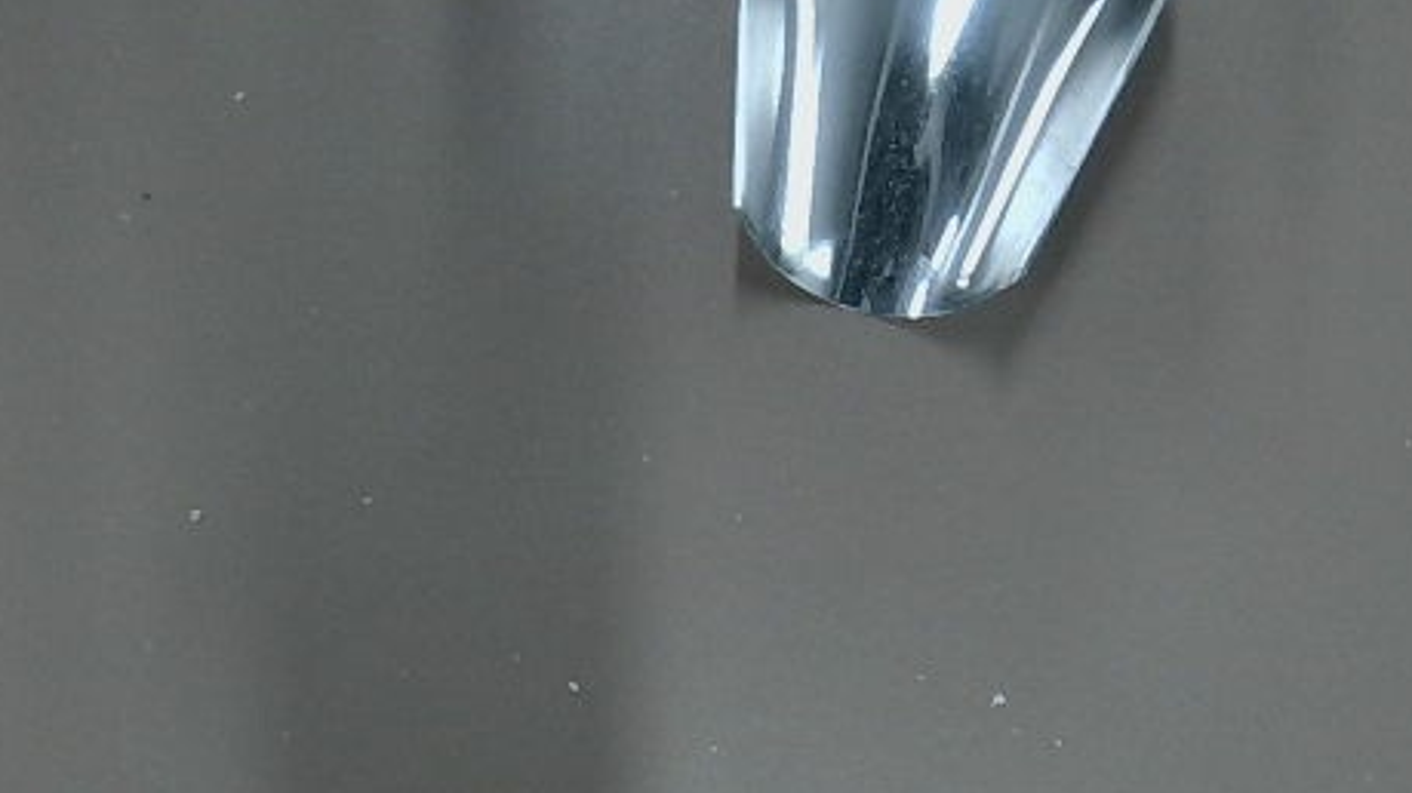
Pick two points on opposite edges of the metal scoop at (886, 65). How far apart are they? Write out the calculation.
True span ≈ 8.6 cm
Opposite edges: (737, 61), (1130, 74)
Span in the image = sqrt((1130 - 737)^2 + (74 - 61)^2) = 393 px
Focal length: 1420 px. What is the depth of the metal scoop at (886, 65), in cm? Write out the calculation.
Distance from the camera = focal length * true span / span in the image = 1420 * 8.6 / 393 = 31.1 cm
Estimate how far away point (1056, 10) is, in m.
0.308
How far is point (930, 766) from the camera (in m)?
0.342
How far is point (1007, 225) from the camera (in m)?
0.319
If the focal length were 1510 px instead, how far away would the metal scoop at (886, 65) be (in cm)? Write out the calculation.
Distance from the camera = focal length * true span / span in the image = 1510 * 8.6 / 393 = 33.0 cm
